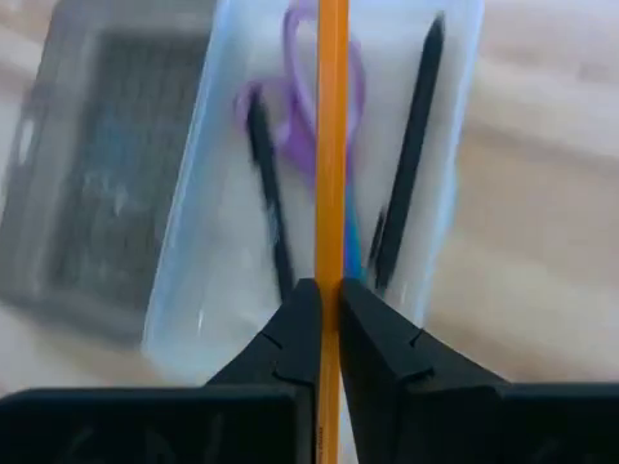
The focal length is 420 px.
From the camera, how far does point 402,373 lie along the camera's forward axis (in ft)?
0.203

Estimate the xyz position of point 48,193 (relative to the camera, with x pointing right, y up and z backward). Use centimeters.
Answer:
(-19.0, 2.8, -29.9)

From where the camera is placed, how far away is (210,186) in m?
0.254

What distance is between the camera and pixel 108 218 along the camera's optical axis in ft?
0.911

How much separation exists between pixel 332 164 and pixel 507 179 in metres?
0.140

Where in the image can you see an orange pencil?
[330, 154]

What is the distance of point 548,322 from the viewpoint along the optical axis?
19.3 centimetres

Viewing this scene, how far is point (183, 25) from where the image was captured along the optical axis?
0.902 ft

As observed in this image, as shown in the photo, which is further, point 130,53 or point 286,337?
point 130,53

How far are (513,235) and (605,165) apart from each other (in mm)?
50

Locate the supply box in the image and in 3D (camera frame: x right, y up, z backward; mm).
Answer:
[209,258], at (-59, -16, -248)

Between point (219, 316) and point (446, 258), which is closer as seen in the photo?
point (446, 258)

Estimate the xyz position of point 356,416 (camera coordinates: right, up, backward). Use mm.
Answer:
(9, -37, -84)

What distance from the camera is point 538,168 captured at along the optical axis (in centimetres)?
20.2

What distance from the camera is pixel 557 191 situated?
198 mm

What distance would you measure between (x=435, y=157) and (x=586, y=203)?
70 mm

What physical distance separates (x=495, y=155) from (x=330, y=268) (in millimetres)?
146

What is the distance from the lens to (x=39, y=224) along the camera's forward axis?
29.8cm

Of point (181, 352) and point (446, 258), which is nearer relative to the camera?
point (446, 258)
